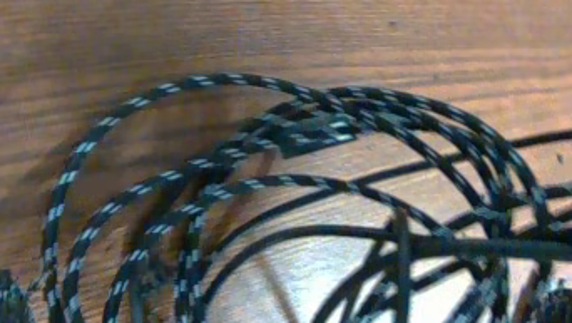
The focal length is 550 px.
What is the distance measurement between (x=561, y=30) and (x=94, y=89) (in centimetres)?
29.8

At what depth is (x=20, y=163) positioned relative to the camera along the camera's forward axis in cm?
15.5

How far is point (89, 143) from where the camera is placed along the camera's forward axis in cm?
16.2

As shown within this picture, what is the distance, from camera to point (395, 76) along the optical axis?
9.72 inches

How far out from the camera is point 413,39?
0.844 feet

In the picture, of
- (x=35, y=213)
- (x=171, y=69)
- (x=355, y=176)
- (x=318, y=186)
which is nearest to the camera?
(x=35, y=213)

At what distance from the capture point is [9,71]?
15.6 cm

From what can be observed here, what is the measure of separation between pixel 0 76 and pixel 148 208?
58mm

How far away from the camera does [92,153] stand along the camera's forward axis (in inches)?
6.55

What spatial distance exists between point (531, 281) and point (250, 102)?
18.4cm

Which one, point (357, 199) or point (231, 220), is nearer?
point (231, 220)

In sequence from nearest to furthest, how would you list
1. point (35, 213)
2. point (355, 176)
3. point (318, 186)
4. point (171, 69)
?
point (35, 213)
point (171, 69)
point (318, 186)
point (355, 176)

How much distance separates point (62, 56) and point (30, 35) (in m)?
0.010

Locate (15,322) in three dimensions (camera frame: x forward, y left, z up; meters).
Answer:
(0.094, 0.046, -0.027)

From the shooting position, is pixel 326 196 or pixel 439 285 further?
pixel 439 285

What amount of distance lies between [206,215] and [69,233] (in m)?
0.044

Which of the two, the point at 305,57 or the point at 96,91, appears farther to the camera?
the point at 305,57

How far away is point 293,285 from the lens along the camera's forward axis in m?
0.202

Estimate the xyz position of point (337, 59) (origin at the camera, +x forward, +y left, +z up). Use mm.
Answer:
(228, -22, 43)

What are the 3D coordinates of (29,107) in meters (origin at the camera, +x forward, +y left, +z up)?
(0.158, 0.075, 0.016)

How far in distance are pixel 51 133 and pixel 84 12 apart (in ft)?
0.132

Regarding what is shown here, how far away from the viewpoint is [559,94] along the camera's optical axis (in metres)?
0.327

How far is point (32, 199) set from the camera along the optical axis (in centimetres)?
15.5
